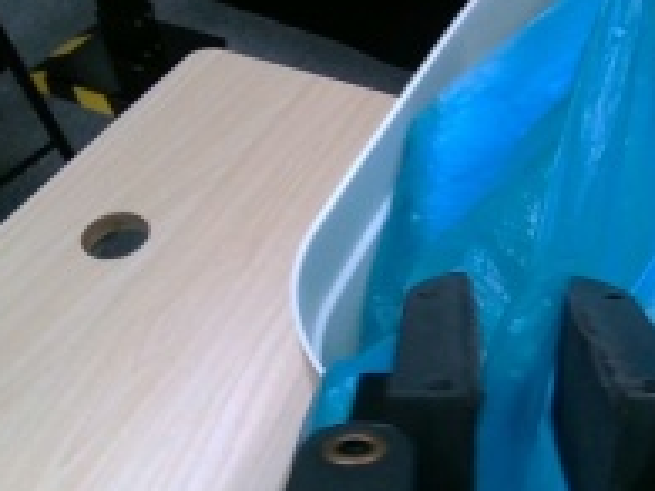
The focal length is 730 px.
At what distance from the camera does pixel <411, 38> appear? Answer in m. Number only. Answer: 1.60
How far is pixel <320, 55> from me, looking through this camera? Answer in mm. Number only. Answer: 1699
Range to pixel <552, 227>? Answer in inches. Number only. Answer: 5
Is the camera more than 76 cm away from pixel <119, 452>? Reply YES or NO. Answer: NO
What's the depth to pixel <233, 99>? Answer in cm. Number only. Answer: 70
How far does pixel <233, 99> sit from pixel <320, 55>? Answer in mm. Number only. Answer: 1048
